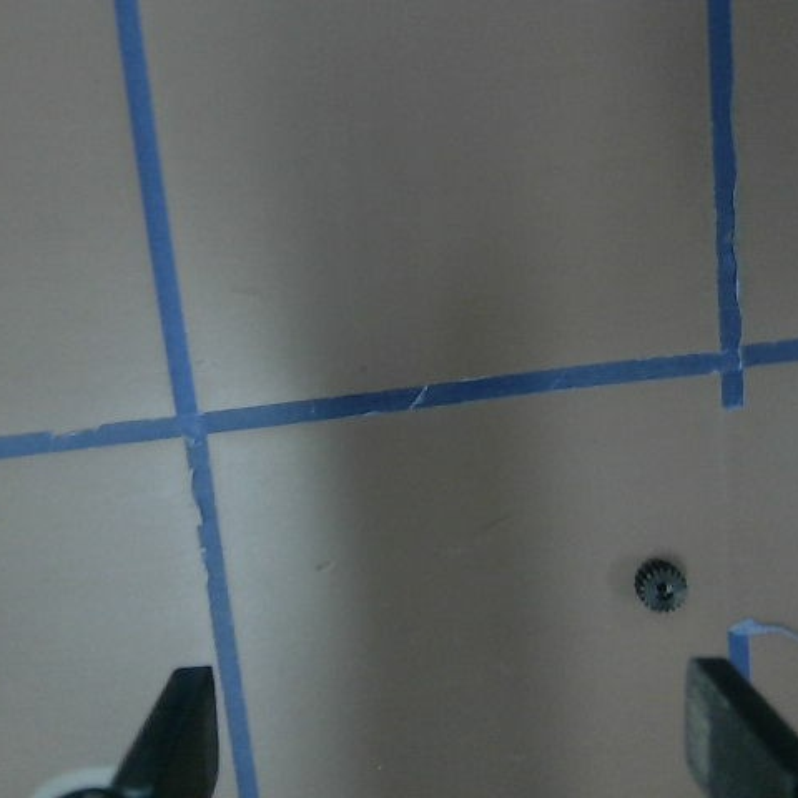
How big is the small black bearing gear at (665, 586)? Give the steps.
Physical size ≈ 2.4 cm
Opposite edges: (635, 586), (687, 586)
Size in pixels = 687 - 635 = 52 px
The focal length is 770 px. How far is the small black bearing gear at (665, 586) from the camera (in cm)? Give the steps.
Depth = focal length × physical size / size in pixels = 770 × 2.4 / 52 = 35.5 cm
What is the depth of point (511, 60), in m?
0.319
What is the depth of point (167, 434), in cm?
34.8
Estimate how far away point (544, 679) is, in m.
0.369
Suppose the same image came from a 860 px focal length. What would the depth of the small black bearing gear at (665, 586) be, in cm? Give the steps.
Depth = focal length × physical size / size in pixels = 860 × 2.4 / 52 = 39.7 cm
